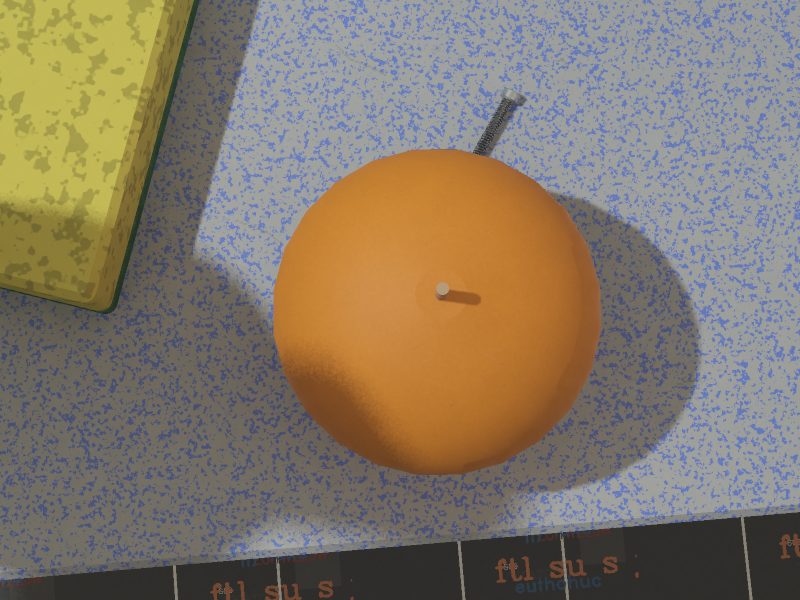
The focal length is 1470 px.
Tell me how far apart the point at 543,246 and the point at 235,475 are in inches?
4.16

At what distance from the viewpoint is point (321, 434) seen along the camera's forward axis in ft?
1.20

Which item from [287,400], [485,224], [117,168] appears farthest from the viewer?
[287,400]

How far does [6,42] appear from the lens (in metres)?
0.35

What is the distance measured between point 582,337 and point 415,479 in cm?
7.1

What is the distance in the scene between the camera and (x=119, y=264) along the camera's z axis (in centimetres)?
36.0

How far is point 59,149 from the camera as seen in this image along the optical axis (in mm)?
345

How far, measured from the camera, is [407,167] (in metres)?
0.32

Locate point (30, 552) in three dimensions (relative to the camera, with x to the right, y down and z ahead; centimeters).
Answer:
(-9.1, 6.2, 36.3)

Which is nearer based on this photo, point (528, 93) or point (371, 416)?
point (371, 416)

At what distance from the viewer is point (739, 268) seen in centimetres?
37.1

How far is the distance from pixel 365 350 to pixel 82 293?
7.7 cm

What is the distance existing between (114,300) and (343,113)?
2.95 inches

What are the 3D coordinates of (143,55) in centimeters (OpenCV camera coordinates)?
(-6.1, -5.8, 34.7)

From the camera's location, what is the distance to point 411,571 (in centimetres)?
118.1

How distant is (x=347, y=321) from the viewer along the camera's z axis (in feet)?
1.00

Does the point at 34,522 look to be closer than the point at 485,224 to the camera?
No
